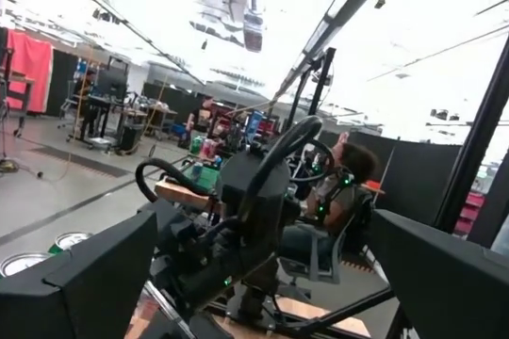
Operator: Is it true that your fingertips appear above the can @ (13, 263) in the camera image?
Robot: Yes.
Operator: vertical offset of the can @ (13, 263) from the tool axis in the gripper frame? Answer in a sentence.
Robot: In the wrist view, the vertical jog that puts the tool tip in line with the can @ (13, 263) is 0.117 m down.
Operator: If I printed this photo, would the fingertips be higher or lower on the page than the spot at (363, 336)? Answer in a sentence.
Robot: In the photo, the fingertips appear higher than the spot at (363, 336).
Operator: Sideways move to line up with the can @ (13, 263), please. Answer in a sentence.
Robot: Relative to the jaws, the side-to-side position of the can @ (13, 263) is 0.216 m to the left.
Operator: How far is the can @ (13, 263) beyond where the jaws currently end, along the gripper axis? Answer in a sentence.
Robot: The remaining forward travel before the fingers are even with the can @ (13, 263) is 0.133 m.
